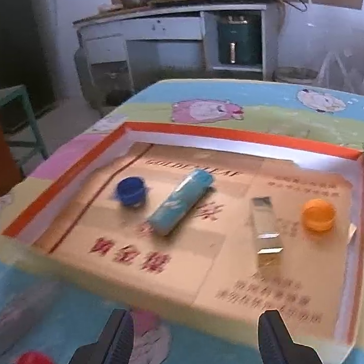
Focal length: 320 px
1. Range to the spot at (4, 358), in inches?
approx. 7.7 in
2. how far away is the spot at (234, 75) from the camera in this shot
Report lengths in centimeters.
approx. 178.1 cm
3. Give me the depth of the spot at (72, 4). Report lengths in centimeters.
approx. 235.4 cm
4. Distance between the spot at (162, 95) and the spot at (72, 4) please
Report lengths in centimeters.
approx. 239.0 cm
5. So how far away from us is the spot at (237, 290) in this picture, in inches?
approx. 8.8 in
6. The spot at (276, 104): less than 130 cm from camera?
yep
